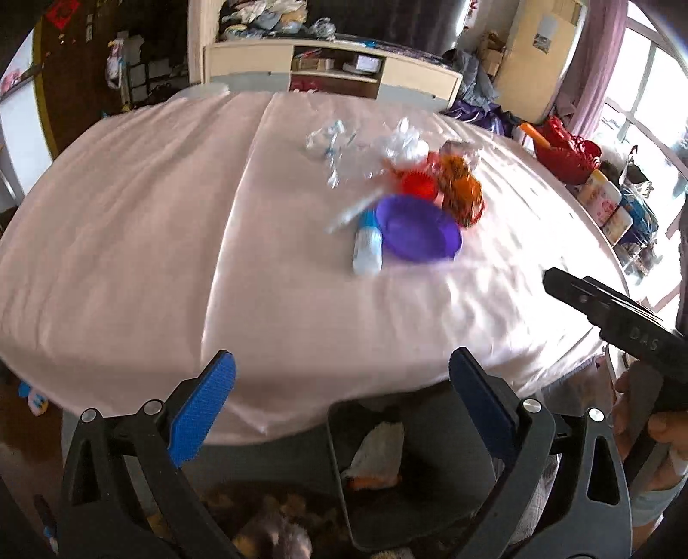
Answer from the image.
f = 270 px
If you stretched a string from the low cabinet seen at (326, 69) straight to the dark bin seen at (387, 468), how long would it be, in centimeters?

about 175.5cm

Give your best guess for how wide the small white-blue bottle is. [centimeters]

about 1.9cm

Which one is deeper in the image, the red-orange snack wrapper or the small white-blue bottle?

the red-orange snack wrapper

What is the true 3D distance from the purple bowl seen at (417, 227) to the red-orange snack wrapper seen at (462, 191), in centimeters?

about 5.7cm

Now determine: the pink cloth or the low cabinet, which is farther from the camera?

the low cabinet

Say which is nearer to the lens: the purple bowl or the dark bin.

the purple bowl

